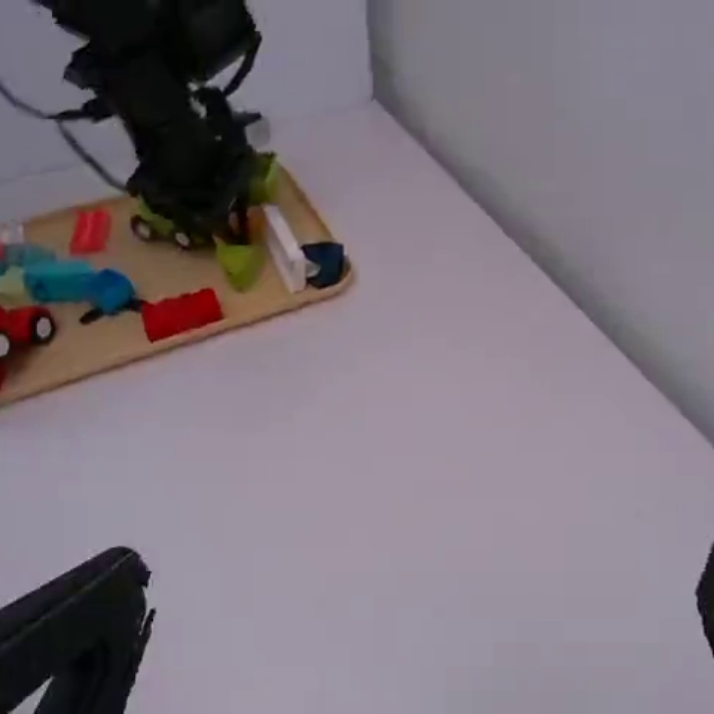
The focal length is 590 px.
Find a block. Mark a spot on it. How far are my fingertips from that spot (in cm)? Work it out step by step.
Where the fingertips would meet: pixel (427, 577), depth ≈ 9.5 cm
Block: pixel (61, 281), depth ≈ 52.7 cm
Forward = object depth - fingertip depth = 52.7 - 9.5 = 43.2 cm
Right of the fingertips ≈ -33.0 cm
Down from the fingertips ≈ -11.0 cm
Distance = √(forward² + right² + down²) = √(43.2² + (-33.0)² + (-11.0)²) = 55.5 cm
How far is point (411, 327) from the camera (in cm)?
52.0
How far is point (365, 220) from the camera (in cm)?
63.9
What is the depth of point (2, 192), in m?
0.690
